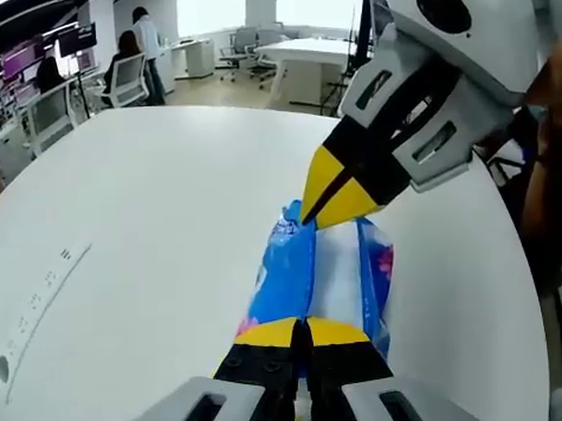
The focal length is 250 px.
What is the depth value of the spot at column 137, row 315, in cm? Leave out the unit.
19.4
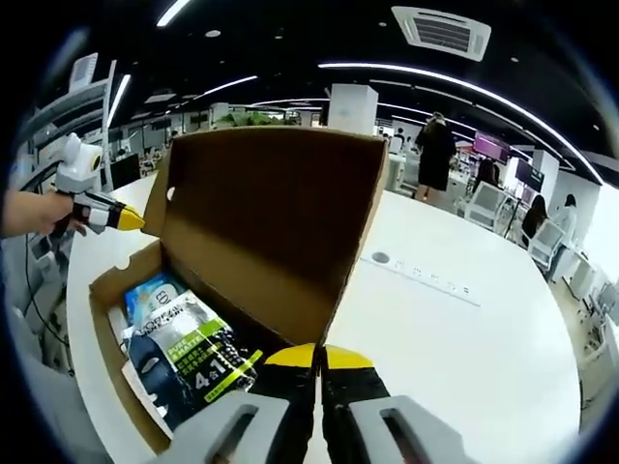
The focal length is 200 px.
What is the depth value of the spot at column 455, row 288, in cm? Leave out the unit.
36.0
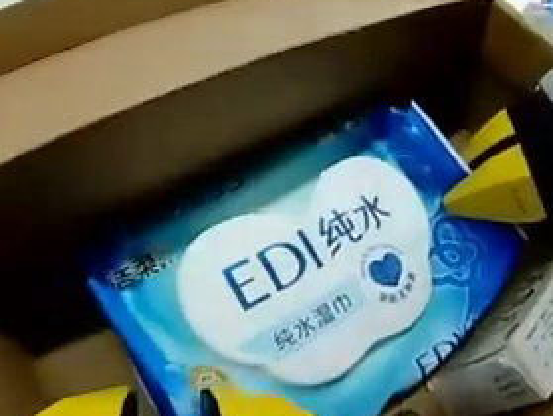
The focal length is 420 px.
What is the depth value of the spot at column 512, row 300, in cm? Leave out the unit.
15.7
